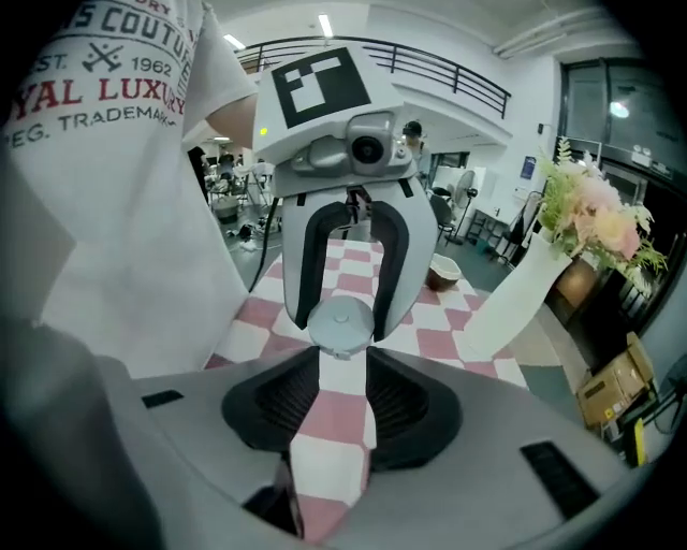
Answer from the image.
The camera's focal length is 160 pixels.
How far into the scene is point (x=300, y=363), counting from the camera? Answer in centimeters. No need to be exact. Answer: 7 centimeters.
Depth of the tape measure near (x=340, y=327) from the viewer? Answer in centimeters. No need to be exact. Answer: 12 centimeters.
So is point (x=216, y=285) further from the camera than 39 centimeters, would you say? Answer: Nope.
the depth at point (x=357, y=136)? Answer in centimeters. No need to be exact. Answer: 9 centimeters.
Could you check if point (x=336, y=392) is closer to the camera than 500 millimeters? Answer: Yep.
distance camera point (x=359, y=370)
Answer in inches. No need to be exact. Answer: 9 inches.
